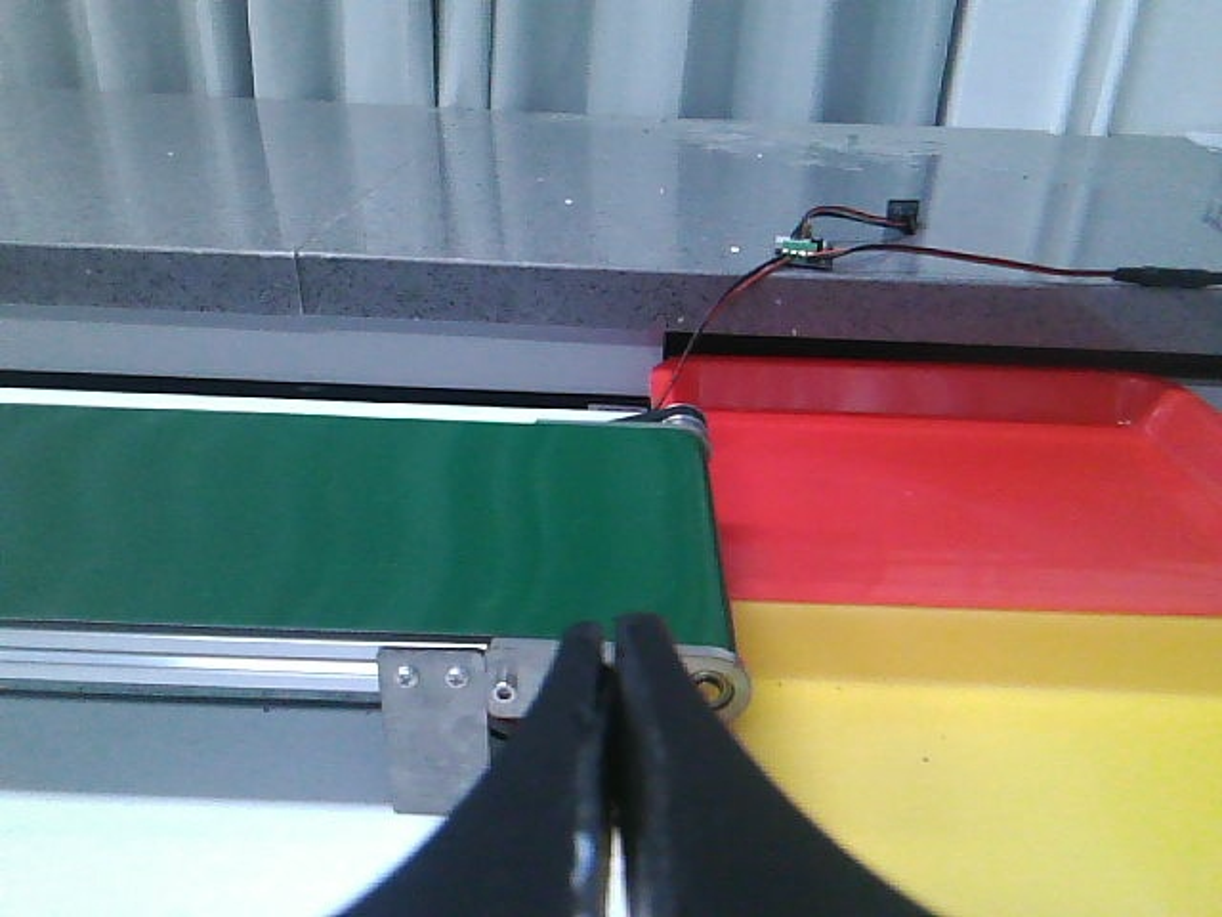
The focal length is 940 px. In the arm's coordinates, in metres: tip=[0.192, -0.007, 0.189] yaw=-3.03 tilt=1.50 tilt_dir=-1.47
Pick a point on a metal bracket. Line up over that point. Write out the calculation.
Metal bracket: at (436, 717)
Spot straight below the gripper: below the image
Error right in the image: about -0.057 m
Error up in the image: about 0.142 m
Image right, in the arm's axes = (cos(yaw), sin(yaw)) = (cos(-3.03), sin(-3.03)) = (-0.994, -0.111)
Image up, in the arm's axes = (-sin(yaw), cos(yaw)) = (0.111, -0.994)
Move = error right * image right + error up * image up = -0.057 * (-0.994, -0.111) + 0.142 * (0.111, -0.994) = (0.072, -0.135) m
Target = tip + move = (0.192, -0.007) + (0.072, -0.135) = (0.264, -0.142) m
Distance to move = sqrt(0.072^2 + (-0.135)^2) = 0.153 m
Lined up before the move (within 0.02 m)? 0.153 >= 0.02, so no
